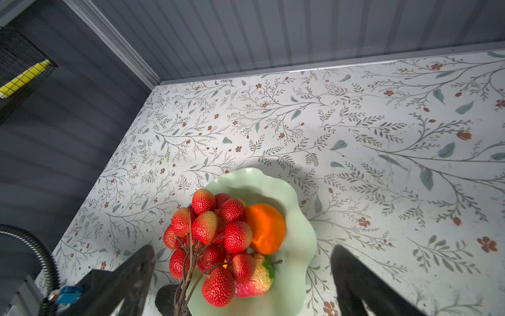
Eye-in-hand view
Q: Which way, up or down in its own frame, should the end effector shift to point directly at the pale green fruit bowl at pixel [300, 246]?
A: down
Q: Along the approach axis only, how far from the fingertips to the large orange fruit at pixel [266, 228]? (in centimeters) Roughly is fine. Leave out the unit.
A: 12
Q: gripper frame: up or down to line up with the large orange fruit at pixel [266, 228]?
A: down
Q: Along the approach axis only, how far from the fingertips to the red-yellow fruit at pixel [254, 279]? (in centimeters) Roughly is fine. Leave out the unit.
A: 9
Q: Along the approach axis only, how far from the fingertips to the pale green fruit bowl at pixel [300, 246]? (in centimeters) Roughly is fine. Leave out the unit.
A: 11
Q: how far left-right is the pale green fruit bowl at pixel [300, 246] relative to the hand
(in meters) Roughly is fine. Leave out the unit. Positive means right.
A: 0.08
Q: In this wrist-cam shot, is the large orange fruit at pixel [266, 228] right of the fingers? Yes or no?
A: Yes
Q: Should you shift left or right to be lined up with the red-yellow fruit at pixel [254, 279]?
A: right
